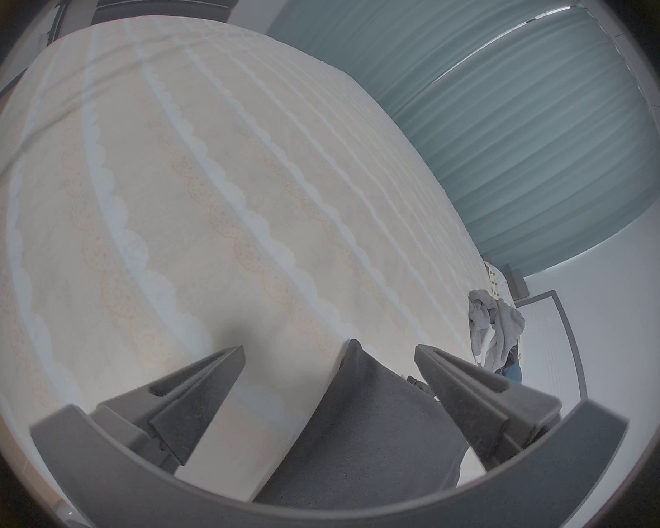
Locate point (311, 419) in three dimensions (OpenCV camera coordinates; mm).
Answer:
(-12, 105, 103)

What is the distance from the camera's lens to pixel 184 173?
0.342ft

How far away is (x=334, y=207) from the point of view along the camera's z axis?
193 mm

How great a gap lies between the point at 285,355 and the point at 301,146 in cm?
21.9

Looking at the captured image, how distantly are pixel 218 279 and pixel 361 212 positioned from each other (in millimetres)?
179

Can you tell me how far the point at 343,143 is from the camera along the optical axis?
10.82 inches

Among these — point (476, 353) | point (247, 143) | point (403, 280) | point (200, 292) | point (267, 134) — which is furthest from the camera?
point (476, 353)

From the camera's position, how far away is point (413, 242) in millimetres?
295

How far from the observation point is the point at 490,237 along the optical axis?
47.30 inches

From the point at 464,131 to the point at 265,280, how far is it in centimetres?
155.8

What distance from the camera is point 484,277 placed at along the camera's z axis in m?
0.836

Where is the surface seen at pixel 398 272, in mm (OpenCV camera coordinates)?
(86, 11, 228)

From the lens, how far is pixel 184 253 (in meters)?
0.093

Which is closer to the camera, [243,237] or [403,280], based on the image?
[243,237]

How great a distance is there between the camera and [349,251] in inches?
7.25

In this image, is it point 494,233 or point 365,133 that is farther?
point 494,233

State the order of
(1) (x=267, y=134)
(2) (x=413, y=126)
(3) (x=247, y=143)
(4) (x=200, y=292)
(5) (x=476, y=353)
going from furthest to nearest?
1. (2) (x=413, y=126)
2. (5) (x=476, y=353)
3. (1) (x=267, y=134)
4. (3) (x=247, y=143)
5. (4) (x=200, y=292)

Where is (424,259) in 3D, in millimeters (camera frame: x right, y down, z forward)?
(163, -7, 302)

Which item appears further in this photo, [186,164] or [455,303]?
[455,303]

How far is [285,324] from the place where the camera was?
0.390 ft

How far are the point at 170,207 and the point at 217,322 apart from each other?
0.080m

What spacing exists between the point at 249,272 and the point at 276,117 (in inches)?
8.04

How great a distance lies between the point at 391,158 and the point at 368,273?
1.255 ft
